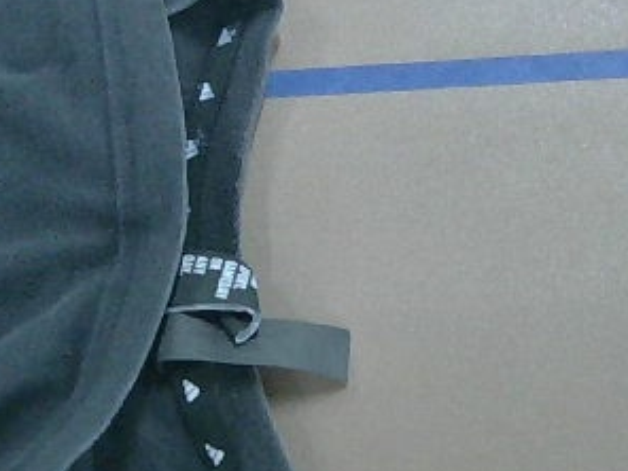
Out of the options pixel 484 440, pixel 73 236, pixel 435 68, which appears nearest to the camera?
pixel 484 440

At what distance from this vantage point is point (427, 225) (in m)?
0.300

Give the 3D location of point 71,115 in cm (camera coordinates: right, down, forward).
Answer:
(-7.5, -3.7, 30.8)

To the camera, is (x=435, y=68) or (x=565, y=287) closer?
(x=565, y=287)

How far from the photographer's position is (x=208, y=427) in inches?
11.07

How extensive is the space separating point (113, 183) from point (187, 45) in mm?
59

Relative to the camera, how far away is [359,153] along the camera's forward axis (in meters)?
0.312

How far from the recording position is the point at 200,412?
0.282 metres

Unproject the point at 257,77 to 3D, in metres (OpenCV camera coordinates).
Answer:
(-0.018, -0.051, 0.320)

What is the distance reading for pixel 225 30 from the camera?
1.082 ft

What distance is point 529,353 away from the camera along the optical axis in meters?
0.282

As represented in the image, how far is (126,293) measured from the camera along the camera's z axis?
0.947 feet

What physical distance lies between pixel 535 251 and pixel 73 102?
5.88 inches

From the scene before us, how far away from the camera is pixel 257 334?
285 millimetres

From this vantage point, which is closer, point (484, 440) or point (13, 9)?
point (484, 440)

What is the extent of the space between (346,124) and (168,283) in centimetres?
7.9

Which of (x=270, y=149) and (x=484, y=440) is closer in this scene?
(x=484, y=440)

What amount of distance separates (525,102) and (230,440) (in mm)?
139

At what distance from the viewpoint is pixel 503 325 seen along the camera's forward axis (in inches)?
11.27

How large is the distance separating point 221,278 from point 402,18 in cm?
10.9

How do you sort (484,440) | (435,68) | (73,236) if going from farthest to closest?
1. (435,68)
2. (73,236)
3. (484,440)

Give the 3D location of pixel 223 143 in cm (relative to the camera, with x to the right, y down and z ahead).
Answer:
(-2.8, -2.9, 31.3)

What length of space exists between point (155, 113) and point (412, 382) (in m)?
0.114
